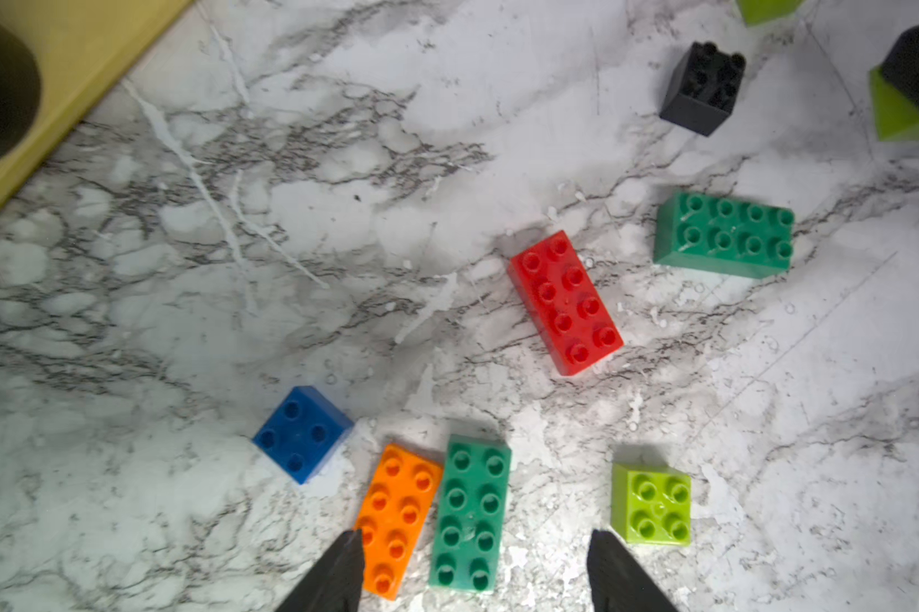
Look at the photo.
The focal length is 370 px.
wrist camera vertical offset from the gripper axis to the yellow tray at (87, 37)
[A] 131 mm up
[B] 131 mm down
-> A
From the wrist camera view, how far is the orange brick at (400, 496) from the fingertips?
[A] 93 mm
[B] 204 mm
-> A
how far is the lime brick at (651, 492) away from the gripper tips
[A] 119 mm
[B] 27 mm
[C] 57 mm
-> A
How much space is there between your fingertips and the blue brick at (308, 427)?
[A] 106 mm
[B] 61 mm
-> A
